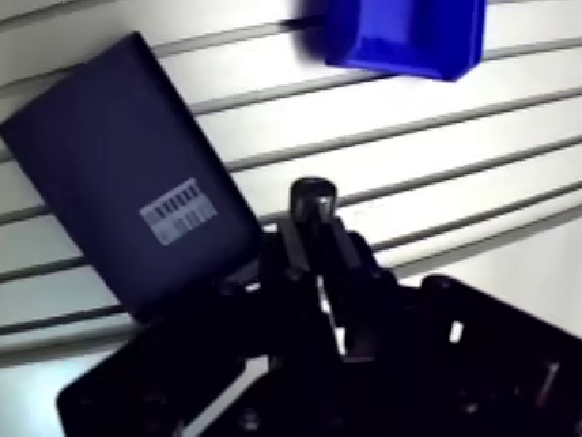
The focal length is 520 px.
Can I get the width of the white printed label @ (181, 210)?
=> ~0.049 meters
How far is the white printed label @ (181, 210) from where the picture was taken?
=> ~0.409 meters
